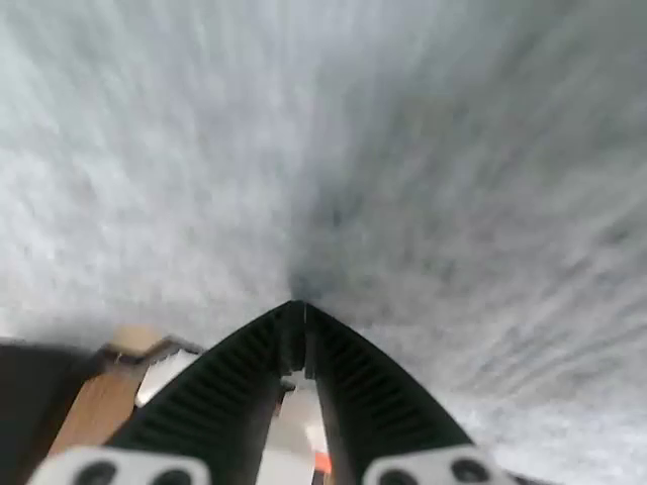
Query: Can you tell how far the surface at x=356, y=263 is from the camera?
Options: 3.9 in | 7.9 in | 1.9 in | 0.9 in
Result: 3.9 in
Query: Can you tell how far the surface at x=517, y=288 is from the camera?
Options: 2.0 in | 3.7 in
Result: 3.7 in
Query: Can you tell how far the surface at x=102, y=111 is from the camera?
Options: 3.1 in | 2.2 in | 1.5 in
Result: 3.1 in
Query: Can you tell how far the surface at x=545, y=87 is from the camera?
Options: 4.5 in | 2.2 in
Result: 2.2 in
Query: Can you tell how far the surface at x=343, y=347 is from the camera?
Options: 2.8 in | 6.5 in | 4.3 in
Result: 4.3 in
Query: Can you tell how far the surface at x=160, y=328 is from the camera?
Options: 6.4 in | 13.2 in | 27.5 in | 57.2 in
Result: 6.4 in
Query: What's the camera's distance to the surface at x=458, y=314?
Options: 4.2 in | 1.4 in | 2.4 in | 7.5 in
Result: 4.2 in
